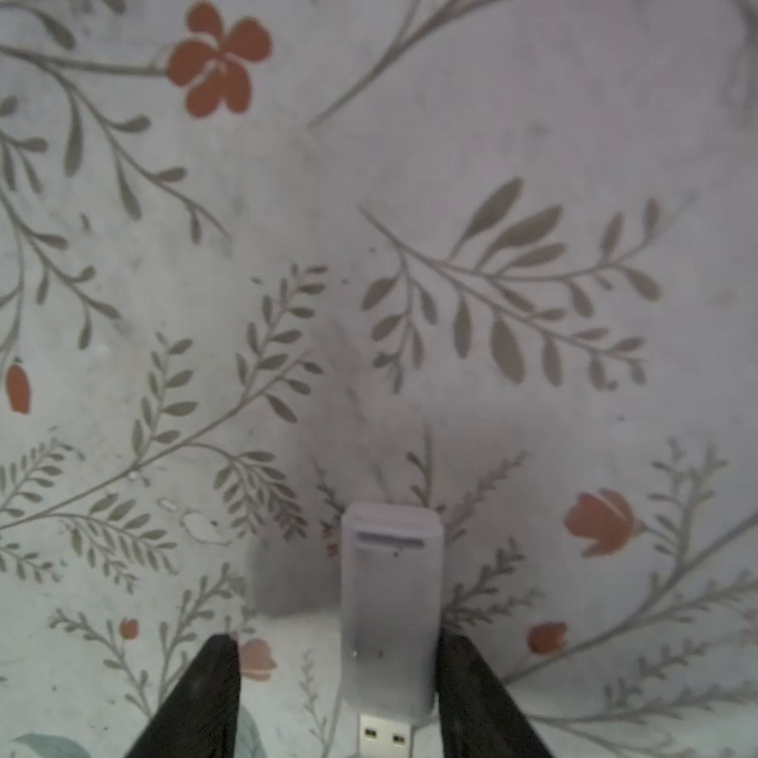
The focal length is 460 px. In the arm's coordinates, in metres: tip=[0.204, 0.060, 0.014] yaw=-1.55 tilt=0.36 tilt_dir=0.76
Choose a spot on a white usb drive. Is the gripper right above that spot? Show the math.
White usb drive: pixel (389, 613)
Going straight down, the gripper lands at: (339, 665)
Offset right in the image: about 0.009 m
Offset up in the image: about 0.013 m
Image right, in the arm's axes = (cos(yaw), sin(yaw)) = (cos(-1.55), sin(-1.55)) = (0.021, -1.000)
Image up, in the arm's axes = (-sin(yaw), cos(yaw)) = (1.000, 0.021)
Move = offset right * image right + offset up * image up = 0.009 * (0.021, -1.000) + 0.013 * (1.000, 0.021) = (0.013, -0.009) m
Goal = tip + move = (0.204, 0.060) + (0.013, -0.009) = (0.217, 0.051) m
Length of the move = sqrt(0.013^2 + (-0.009)^2) = 0.016 m
Lined up (within 0.02 m)? 0.016 < 0.02, so yes
